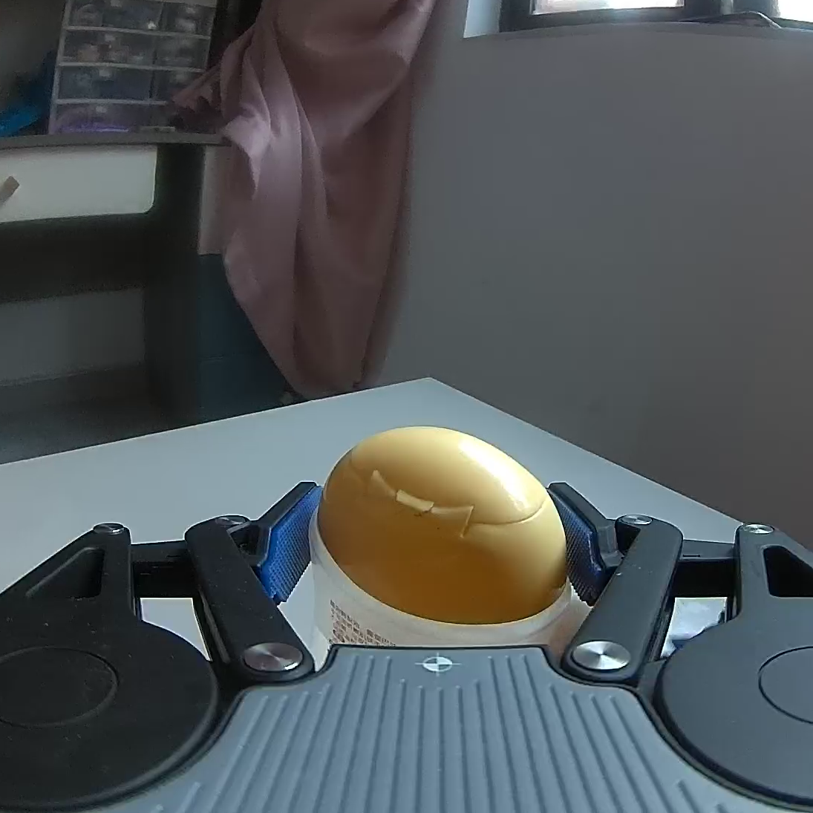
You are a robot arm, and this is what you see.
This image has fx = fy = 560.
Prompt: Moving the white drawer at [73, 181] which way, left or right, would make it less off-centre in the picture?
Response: right

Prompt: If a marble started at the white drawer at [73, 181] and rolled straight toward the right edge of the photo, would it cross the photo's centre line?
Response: yes

